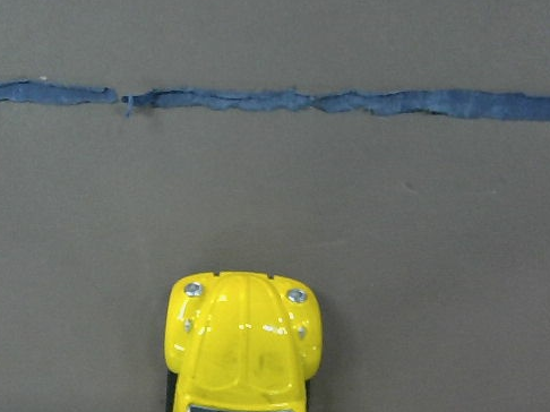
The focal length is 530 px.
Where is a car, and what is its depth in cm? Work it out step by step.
Position in the image: (242, 351)
Edges: (165, 364), (320, 364)
Apparent size = 320 − 165 = 155 px
True size ≈ 4.4 cm
Depth = focal length × true size ÷ apparent size = 530 × 4.4 ÷ 155 = 15.0 cm
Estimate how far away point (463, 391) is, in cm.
17.2
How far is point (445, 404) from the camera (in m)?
0.172
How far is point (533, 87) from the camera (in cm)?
17.3
